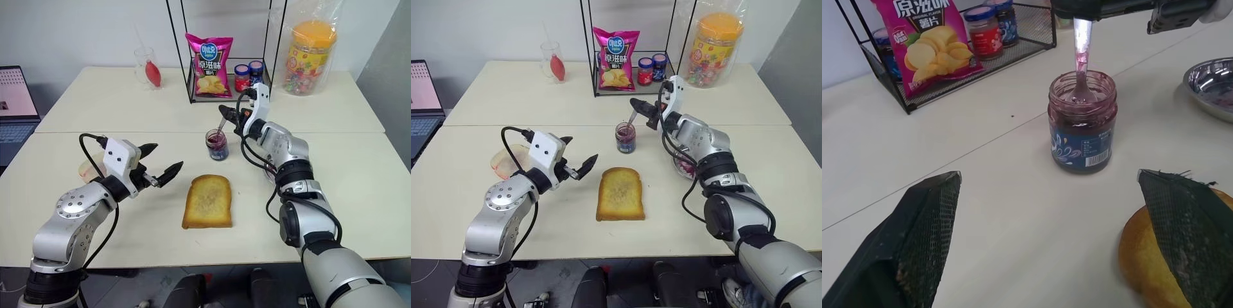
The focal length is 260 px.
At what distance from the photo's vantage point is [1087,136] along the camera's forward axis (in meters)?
0.222

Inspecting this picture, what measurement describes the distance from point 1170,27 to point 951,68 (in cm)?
31.8

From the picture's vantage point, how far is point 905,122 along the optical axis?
375mm

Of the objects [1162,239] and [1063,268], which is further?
[1063,268]

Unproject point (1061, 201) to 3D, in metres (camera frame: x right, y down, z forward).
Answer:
(0.030, 0.042, 0.234)

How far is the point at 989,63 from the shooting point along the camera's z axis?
0.486 m

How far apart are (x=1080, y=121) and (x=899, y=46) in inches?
11.87

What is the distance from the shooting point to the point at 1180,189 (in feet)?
0.244

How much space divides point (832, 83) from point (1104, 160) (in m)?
0.562

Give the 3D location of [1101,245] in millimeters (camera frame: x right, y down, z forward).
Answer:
(56, 69, 196)

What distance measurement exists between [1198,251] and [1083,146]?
164 millimetres

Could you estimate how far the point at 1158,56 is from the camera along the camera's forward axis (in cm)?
42.6

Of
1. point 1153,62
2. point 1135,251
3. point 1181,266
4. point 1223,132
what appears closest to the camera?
point 1181,266

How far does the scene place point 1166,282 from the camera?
0.497 ft

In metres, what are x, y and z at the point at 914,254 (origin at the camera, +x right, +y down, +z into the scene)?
(-0.028, 0.025, 0.063)

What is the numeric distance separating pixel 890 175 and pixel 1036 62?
313 millimetres

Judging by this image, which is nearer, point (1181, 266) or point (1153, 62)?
point (1181, 266)

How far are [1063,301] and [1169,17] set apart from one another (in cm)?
22.7

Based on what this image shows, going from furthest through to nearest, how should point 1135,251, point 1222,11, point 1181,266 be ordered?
point 1222,11 > point 1135,251 > point 1181,266

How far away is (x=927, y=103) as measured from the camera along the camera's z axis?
40.7cm

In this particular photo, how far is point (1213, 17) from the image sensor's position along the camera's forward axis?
20.6cm

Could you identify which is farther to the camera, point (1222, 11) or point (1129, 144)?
point (1129, 144)

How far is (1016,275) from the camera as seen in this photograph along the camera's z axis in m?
0.189
